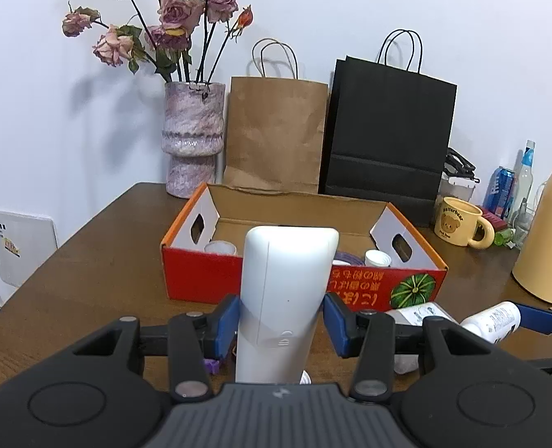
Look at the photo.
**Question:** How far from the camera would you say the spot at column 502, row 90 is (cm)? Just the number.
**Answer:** 60.0

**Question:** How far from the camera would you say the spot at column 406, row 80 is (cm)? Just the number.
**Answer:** 52.4

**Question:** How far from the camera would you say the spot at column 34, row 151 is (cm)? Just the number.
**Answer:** 68.4

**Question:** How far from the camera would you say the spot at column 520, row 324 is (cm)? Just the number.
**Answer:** 17.8

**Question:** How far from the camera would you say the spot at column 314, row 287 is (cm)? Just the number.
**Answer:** 13.4

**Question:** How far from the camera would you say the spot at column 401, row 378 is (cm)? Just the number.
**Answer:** 25.5

